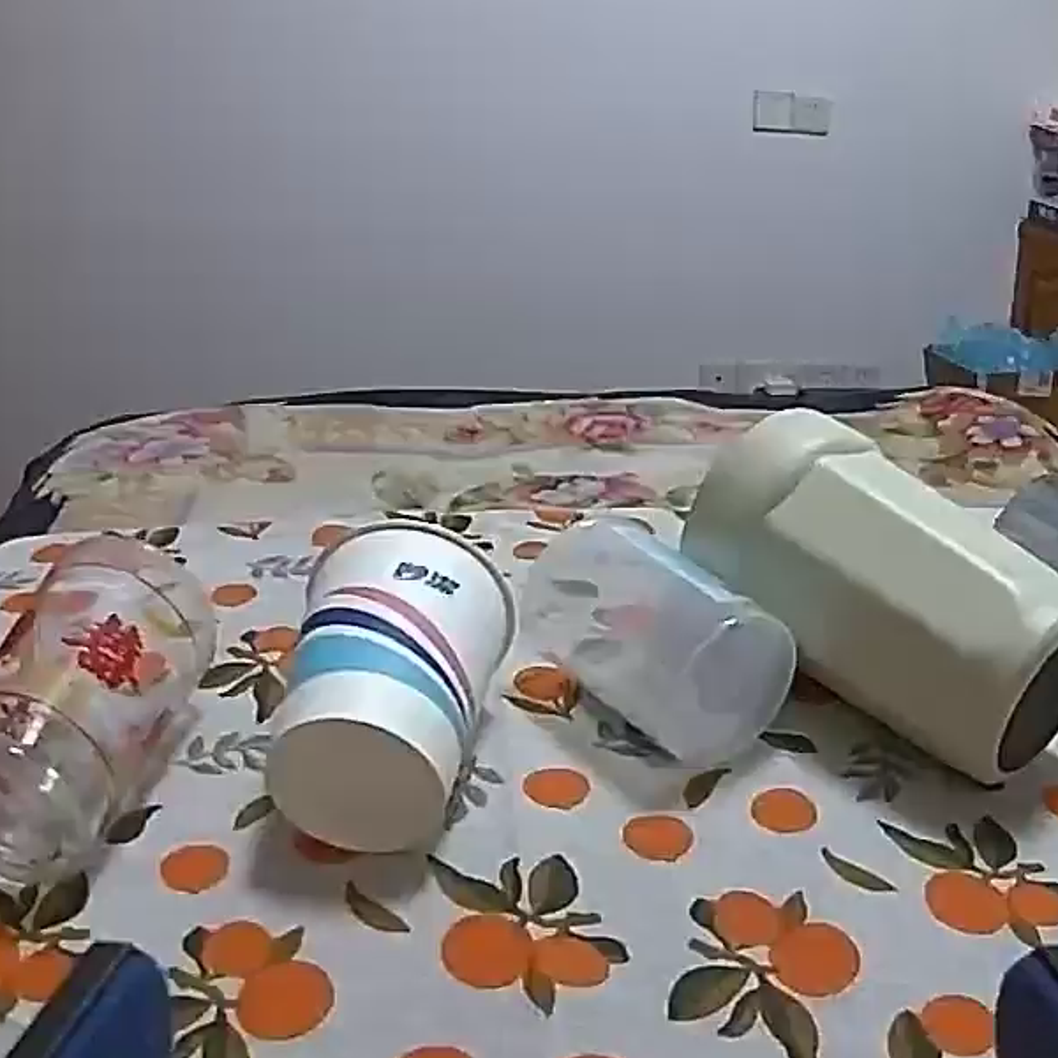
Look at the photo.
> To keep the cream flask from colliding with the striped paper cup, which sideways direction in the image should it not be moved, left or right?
left
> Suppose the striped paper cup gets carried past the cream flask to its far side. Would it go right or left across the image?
right
